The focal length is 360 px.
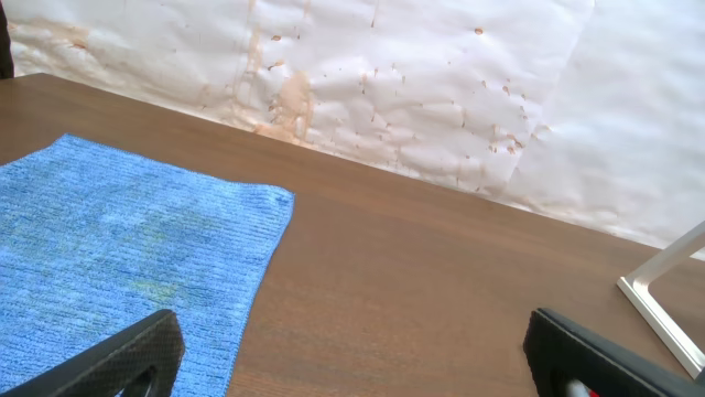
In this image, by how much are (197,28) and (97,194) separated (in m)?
0.318

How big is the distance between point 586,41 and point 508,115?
0.143 m

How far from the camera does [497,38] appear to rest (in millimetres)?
524

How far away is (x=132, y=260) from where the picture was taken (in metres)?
0.307

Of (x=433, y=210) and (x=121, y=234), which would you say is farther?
(x=433, y=210)

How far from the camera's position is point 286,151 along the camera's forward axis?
57.8 cm

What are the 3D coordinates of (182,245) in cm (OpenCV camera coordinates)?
(-15.4, 4.3, 33.8)

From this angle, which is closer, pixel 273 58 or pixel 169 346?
pixel 169 346

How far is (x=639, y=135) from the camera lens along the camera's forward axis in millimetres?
571

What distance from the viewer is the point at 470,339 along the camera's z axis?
338 millimetres

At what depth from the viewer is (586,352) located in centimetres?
7.1

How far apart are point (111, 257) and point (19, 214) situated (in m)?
0.099

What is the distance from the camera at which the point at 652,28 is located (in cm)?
50.6

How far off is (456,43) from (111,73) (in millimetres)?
557

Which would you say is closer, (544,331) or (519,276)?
(544,331)

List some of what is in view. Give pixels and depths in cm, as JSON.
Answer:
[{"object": "cloth", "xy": [110, 254], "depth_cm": 30.6}, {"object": "stand", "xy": [657, 313], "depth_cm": 43.6}]

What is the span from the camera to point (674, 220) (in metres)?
0.630

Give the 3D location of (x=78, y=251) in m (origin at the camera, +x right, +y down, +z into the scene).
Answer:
(-0.225, 0.044, 0.299)
